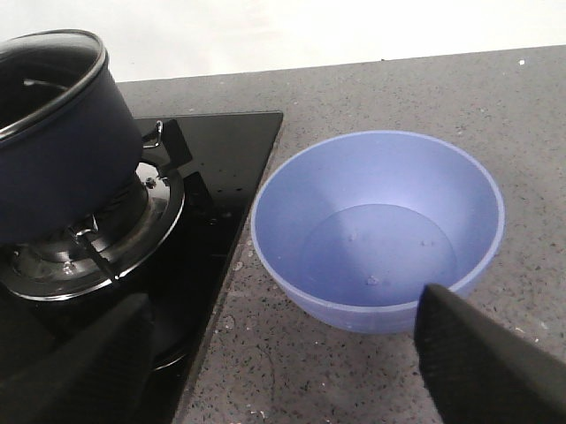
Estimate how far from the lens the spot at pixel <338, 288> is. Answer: The depth of the spot at pixel <338, 288> is 300 mm.
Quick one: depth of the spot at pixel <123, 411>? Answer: From the lens, the spot at pixel <123, 411> is about 91 mm away.
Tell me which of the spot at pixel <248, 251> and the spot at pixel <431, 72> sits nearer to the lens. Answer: Looking at the spot at pixel <248, 251> and the spot at pixel <431, 72>, the camera sits closer to the spot at pixel <248, 251>.
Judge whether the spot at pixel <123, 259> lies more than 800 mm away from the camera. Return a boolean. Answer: False
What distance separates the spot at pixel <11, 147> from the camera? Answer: The image puts the spot at pixel <11, 147> at a depth of 264 mm.
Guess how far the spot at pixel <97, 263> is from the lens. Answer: The estimated depth of the spot at pixel <97, 263> from the camera is 334 mm.
